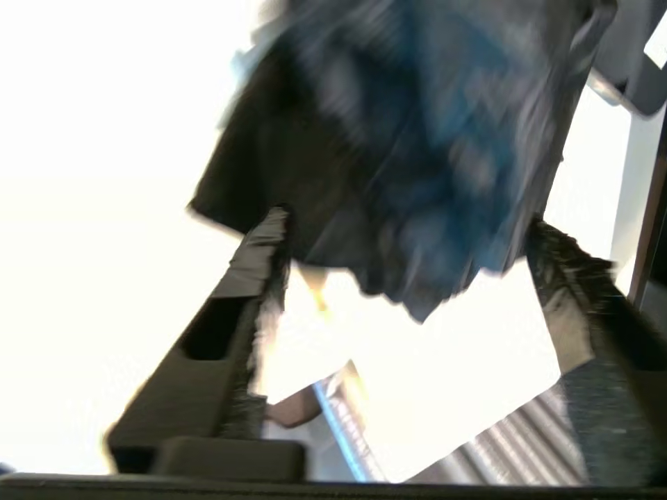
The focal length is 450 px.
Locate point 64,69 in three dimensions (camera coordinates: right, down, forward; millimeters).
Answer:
(-159, -107, 278)

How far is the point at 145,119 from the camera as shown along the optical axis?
12.15 inches

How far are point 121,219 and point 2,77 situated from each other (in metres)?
0.11

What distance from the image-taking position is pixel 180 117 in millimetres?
316

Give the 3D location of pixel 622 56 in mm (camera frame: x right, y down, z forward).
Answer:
(164, -110, 240)

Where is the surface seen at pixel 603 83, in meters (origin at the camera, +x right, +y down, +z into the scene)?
(0.162, -0.100, 0.254)

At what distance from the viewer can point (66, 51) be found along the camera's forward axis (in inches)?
10.73

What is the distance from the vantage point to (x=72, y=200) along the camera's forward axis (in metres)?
0.32

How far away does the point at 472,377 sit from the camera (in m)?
0.41

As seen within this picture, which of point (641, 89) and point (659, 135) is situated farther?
point (659, 135)

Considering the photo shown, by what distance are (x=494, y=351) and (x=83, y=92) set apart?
1.224 feet

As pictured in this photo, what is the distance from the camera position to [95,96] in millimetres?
291

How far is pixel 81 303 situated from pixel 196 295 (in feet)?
0.28

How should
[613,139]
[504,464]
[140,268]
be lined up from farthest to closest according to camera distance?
[504,464] > [140,268] > [613,139]

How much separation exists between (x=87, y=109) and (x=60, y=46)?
37 mm

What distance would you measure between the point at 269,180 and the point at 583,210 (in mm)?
289

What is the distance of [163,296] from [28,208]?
11.6cm

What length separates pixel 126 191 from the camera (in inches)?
13.01

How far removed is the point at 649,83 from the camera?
25.9 centimetres

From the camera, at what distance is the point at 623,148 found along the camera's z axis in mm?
322

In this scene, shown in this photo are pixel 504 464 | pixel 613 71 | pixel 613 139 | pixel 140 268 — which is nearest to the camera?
pixel 613 71

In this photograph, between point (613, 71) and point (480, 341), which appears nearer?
point (613, 71)

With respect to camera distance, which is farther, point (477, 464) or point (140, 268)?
point (477, 464)
